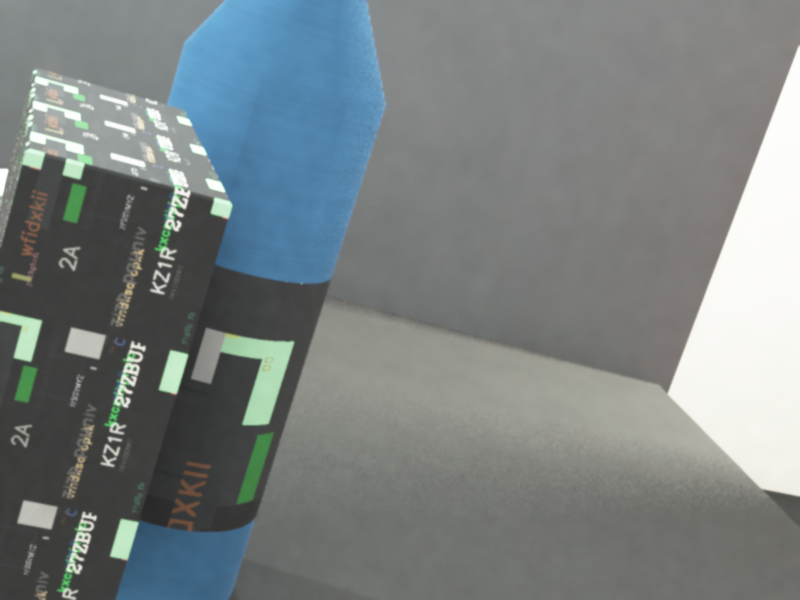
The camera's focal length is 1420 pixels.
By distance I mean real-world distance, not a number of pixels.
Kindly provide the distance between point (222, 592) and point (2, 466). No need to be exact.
Around 24 centimetres, point to point.
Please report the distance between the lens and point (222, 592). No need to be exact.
Looks like 63 centimetres.
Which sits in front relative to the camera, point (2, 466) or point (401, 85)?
Point (2, 466), it seems.
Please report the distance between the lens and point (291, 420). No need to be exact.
It's 91 centimetres away.
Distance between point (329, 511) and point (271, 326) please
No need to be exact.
23 centimetres or so.
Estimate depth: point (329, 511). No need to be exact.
It's roughly 79 centimetres from the lens.
